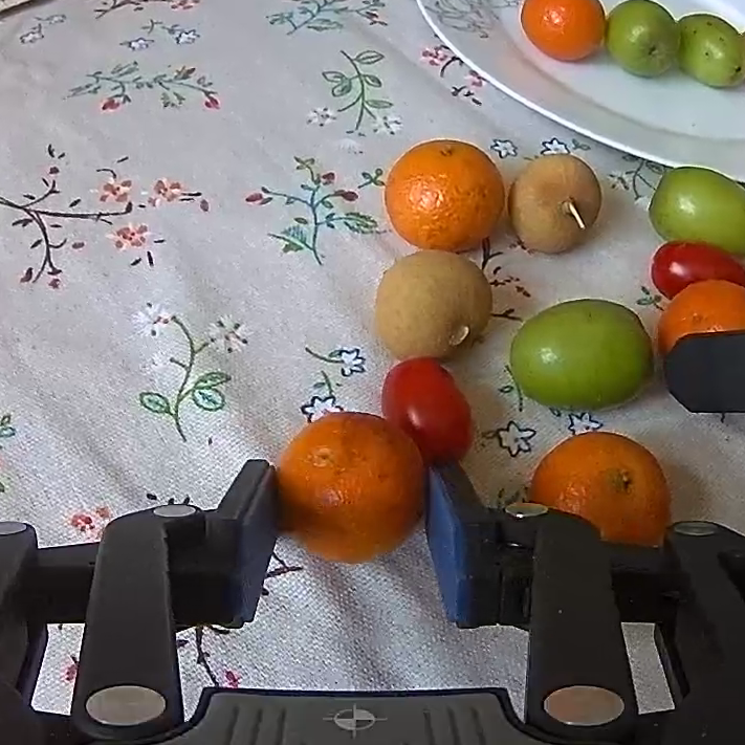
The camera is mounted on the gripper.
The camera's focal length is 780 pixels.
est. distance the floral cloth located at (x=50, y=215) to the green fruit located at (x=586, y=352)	15.8 cm
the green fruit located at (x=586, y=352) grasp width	3.5 cm
